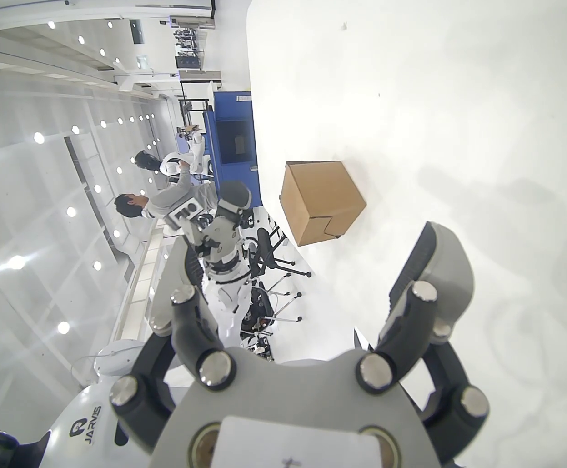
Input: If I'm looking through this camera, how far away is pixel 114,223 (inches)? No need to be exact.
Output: About 216 in
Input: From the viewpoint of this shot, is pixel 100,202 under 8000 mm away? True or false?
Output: True
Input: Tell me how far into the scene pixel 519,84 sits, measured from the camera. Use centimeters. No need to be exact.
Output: About 12 cm
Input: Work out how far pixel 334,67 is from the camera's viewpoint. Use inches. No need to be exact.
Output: About 11 in
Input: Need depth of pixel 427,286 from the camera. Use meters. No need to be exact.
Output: About 0.07 m
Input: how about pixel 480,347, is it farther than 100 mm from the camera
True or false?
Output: True
